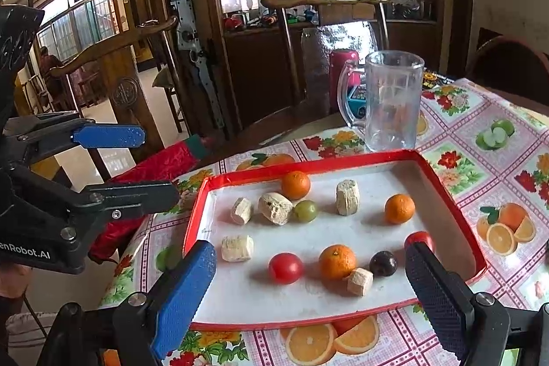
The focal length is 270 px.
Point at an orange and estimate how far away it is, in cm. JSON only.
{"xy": [337, 260], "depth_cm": 23.9}
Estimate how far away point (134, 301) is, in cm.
6.6
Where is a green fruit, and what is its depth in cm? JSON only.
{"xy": [503, 123], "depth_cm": 37.2}
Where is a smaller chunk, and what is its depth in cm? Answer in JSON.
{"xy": [237, 248], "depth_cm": 26.2}
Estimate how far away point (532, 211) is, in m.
0.27
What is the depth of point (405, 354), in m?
0.18
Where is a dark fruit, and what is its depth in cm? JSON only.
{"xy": [383, 264], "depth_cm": 23.8}
